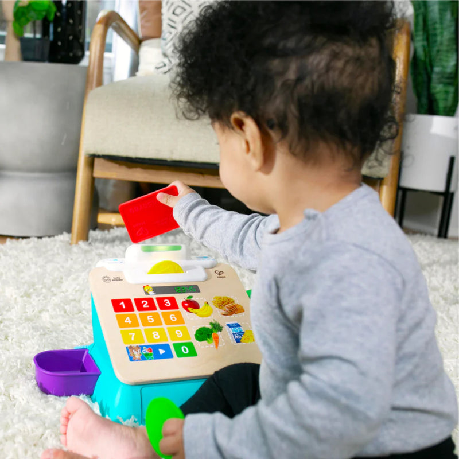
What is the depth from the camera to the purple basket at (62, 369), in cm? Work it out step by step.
Edge pixels: (35, 372), (100, 372)
True span across the view ≈ 8.8 cm
Span in pixels = 100 − 35 = 65 px
Focal length ≈ 560 px
Depth = focal length × true span ÷ span in pixels = 560 × 8.8 ÷ 65 = 75.8 cm
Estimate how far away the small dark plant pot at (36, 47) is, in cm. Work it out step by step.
Edge pixels: (20, 48), (49, 48)
True span across the view ≈ 9.3 cm
Span in pixels = 49 − 20 = 29 px
Depth = focal length × true span ÷ span in pixels = 560 × 9.3 ÷ 29 = 179.6 cm
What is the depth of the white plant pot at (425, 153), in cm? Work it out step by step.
Edge pixels: (427, 114), (427, 191)
True span across the view ≈ 24.6 cm
Span in pixels = 191 − 114 = 77 px
Depth = focal length × true span ÷ span in pixels = 560 × 24.6 ÷ 77 = 178.9 cm
